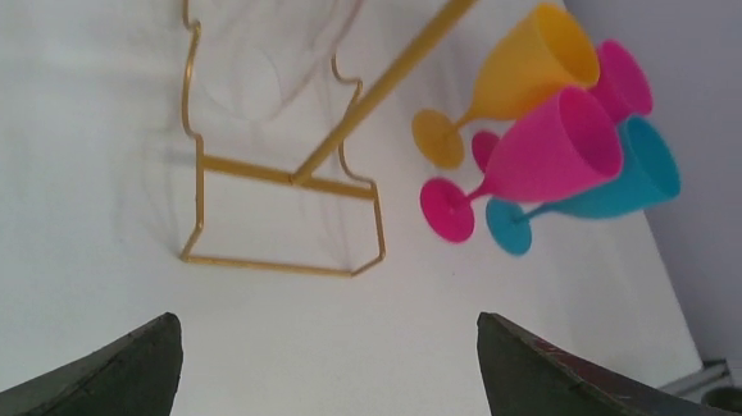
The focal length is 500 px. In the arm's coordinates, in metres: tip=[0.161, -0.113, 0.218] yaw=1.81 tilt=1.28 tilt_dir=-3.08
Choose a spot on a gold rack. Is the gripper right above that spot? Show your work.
Gold rack: at (367, 190)
Where the gripper would land: (163, 394)
Offset right in the picture ≈ 0.135 m
Offset up in the picture ≈ 0.166 m
Picture right, in the arm's axes = (cos(yaw), sin(yaw)) = (cos(1.81), sin(1.81)) = (-0.237, 0.972)
Picture up, in the arm's axes = (-sin(yaw), cos(yaw)) = (-0.972, -0.237)
Move = offset right × picture right + offset up × picture up = 0.135 × (-0.237, 0.972) + 0.166 × (-0.972, -0.237) = (-0.193, 0.092) m
Target = tip + move = (0.161, -0.113) + (-0.193, 0.092) = (-0.032, -0.021) m
Length of the move = √((-0.193)² + 0.092²) = 0.214 m
Lined up (within 0.02 m)? 0.214 ≥ 0.02, so no
